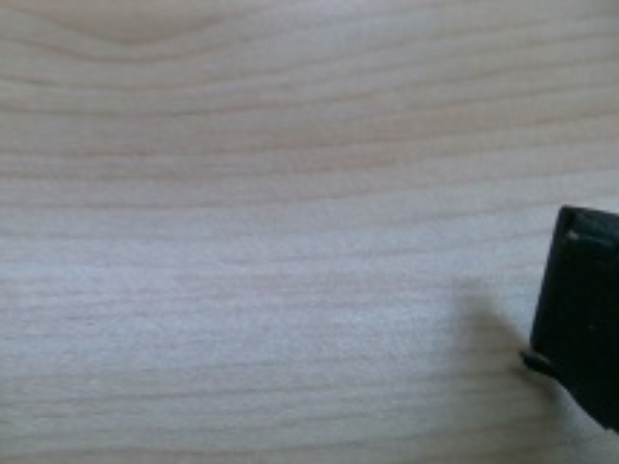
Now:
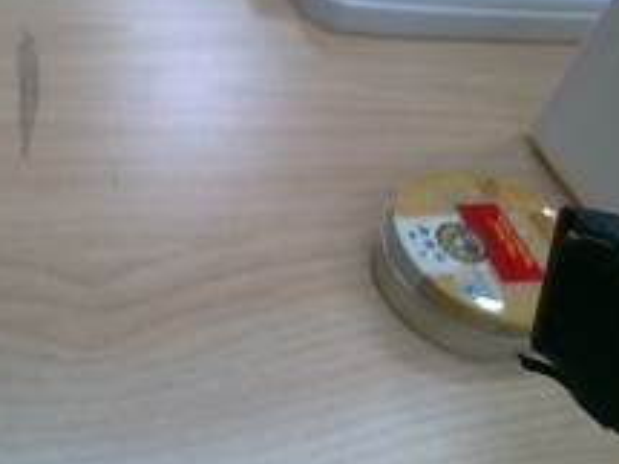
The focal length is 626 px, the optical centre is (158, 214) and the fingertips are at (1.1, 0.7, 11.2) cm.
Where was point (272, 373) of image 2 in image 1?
[438, 104]
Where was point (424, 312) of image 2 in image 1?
out of view
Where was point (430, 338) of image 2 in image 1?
out of view
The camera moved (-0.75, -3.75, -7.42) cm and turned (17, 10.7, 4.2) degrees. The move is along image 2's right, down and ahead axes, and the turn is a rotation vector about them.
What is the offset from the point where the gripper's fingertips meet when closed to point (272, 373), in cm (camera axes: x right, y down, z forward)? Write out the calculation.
In image 1: (438, 104)
Lens distortion: small
Without the rotation = (438, 104) rotated by (-17, -10.7, -4.2) degrees = (303, 278)
Parallax in y = 278 - 373 = -95 px
Pixels from centre = 278 - 214 = 64 px
Depth = (focal length * move down - pixels from centre * move ahead) / parallax = (626 * (-3.75) - 64 * (-7.42)) / (-95) = (-2347.5 - (-474.88)) / (-95) = -1872.62 / (-95) = 19.7 cm
Right of the camera = (x - centre x) * depth / focal length = (272 - 158) * 19.7 / 626 = 3.6 cm
Down from the camera = (y - centre y) * depth / focal length = (373 - 214) * 19.7 / 626 = 5.0 cm
From the fingertips = (right, down, depth) - fingertips = (3.6, 5.0, 19.7) - (1.1, 0.7, 11.2) = (2.5, 4.3, 8.5) cm
Between the fingers? no
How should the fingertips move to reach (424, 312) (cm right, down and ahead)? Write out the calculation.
In image 1: out of view, so can't triangulate
Estimated depth ~ 20.5 cm
Right of the camera = (x - centre x) * depth / focal length = (424 - 158) * 20.5 / 626 = 8.7 cm
Down from the camera = (y - centre y) * depth / focal length = (312 - 214) * 20.5 / 626 = 3.2 cm
From the fingertips = (right, down, depth) - fingertips = (8.7, 3.2, 20.5) - (1.1, 0.7, 11.2) = (7.6, 2.5, 9.3) cm
Between the fingers? no
